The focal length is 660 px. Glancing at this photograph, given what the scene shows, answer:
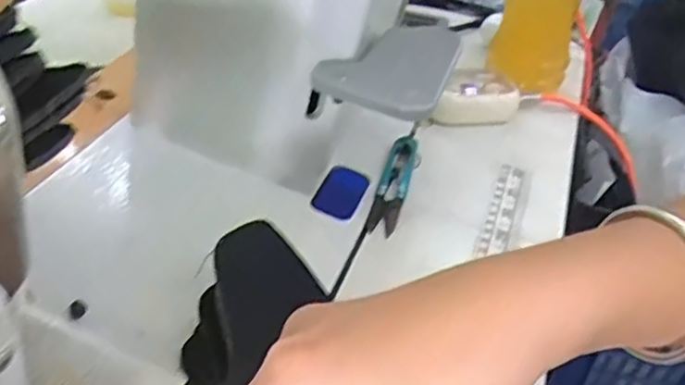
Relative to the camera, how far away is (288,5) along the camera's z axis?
1.151 ft

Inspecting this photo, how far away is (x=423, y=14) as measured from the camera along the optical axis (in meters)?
0.686

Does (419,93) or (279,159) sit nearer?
(419,93)

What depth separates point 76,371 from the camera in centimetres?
29.0

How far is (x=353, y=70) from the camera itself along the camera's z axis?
0.371 m

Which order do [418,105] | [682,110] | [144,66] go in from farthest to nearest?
[682,110] > [144,66] > [418,105]

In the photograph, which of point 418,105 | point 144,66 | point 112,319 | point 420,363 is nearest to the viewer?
point 420,363

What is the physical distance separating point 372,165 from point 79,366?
0.240 metres

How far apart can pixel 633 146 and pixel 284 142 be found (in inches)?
16.58

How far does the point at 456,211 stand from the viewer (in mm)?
439

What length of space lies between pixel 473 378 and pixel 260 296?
0.129 meters

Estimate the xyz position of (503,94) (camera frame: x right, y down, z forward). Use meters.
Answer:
(0.125, -0.076, 0.516)

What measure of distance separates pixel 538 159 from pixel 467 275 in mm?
294

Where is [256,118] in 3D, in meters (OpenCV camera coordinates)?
(-0.052, -0.044, 0.401)

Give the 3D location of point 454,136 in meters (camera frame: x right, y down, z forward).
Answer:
(0.086, -0.043, 0.506)

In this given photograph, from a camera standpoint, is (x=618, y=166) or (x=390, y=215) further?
(x=618, y=166)

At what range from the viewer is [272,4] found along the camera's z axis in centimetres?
35.2

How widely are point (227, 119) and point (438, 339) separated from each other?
23.8 centimetres

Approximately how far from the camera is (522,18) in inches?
21.62

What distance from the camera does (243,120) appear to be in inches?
15.85

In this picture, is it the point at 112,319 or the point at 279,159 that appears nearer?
the point at 112,319

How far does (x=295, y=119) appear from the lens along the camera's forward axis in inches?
15.92
